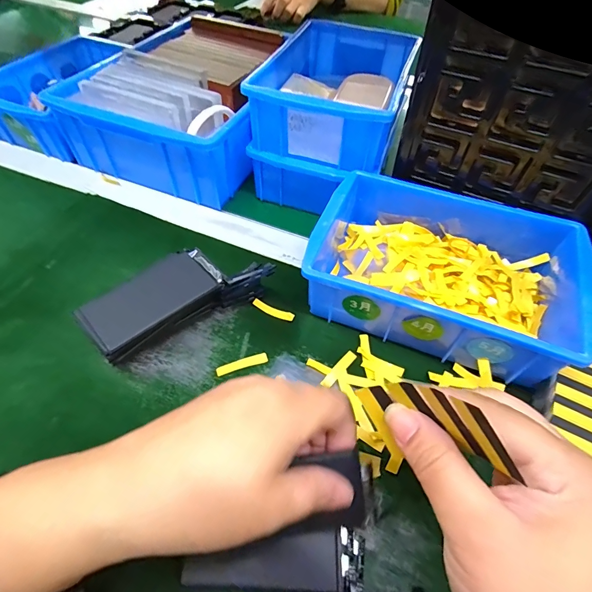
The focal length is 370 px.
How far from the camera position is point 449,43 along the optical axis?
238 mm

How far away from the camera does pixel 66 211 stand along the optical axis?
0.38 metres

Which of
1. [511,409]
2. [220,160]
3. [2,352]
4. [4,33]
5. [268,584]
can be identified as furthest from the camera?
[4,33]

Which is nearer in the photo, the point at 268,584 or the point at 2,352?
the point at 268,584

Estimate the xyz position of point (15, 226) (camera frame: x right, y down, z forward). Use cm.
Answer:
(-27.9, -6.9, 36.4)

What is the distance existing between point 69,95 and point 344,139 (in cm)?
29.4

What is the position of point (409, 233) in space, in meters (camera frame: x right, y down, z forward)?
(0.104, -0.058, 0.335)

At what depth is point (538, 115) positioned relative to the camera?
25.1 cm

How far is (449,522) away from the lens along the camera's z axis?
0.437 feet

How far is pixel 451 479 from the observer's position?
5.41 inches

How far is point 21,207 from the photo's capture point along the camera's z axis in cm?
38.5

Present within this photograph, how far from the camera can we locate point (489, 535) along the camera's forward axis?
12.4 cm

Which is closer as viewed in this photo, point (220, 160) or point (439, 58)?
point (439, 58)

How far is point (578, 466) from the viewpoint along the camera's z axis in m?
0.13

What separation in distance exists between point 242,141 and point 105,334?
231mm

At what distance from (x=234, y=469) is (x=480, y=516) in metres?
0.09

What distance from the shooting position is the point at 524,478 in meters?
0.13

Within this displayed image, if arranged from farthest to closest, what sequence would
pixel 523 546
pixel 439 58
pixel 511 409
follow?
pixel 439 58, pixel 511 409, pixel 523 546

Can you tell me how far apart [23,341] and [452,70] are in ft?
1.21

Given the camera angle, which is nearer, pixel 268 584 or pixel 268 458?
pixel 268 458

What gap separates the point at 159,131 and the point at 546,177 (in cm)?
32.4

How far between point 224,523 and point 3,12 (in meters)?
1.15

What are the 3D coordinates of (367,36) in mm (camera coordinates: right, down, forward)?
(82, -295, 417)
